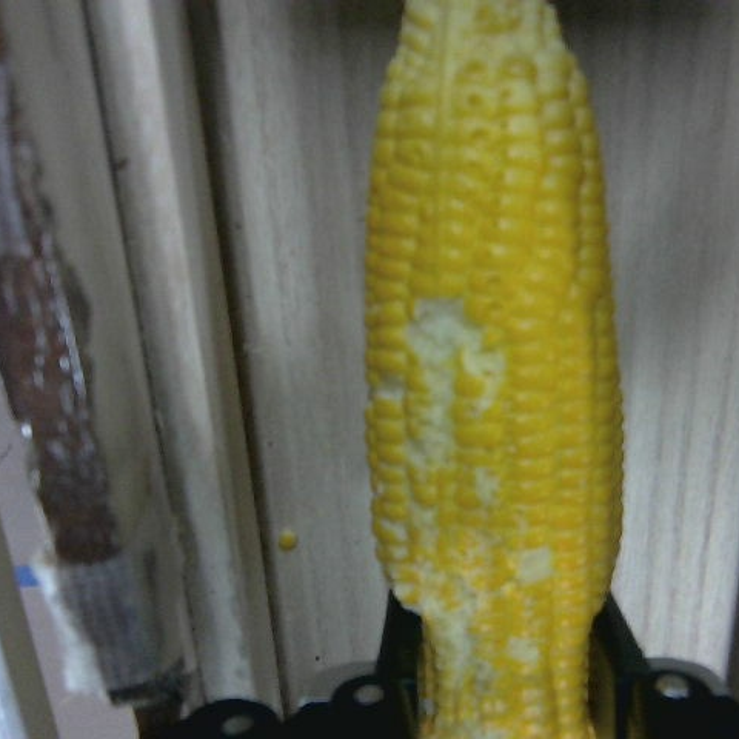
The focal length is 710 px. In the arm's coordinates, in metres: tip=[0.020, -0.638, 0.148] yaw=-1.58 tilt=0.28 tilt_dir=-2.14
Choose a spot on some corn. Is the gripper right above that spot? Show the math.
Corn: pixel (493, 353)
Going straight down, the gripper lands at: (498, 628)
Gap right in the picture: about -0.010 m
Gap up in the picture: about 0.071 m
Picture right, in the arm's axes = (cos(yaw), sin(yaw)) = (cos(-1.58), sin(-1.58)) = (-0.009, -1.000)
Picture up, in the arm's axes = (-sin(yaw), cos(yaw)) = (1.000, -0.009)
Move = gap right * picture right + gap up * picture up = -0.010 * (-0.009, -1.000) + 0.071 * (1.000, -0.009) = (0.071, 0.009) m
Goal = tip + move = (0.020, -0.638) + (0.071, 0.009) = (0.091, -0.629) m
Length of the move = sqrt(0.071^2 + 0.009^2) = 0.072 m
Lined up (within 0.02 m)? 0.072 >= 0.02, so no
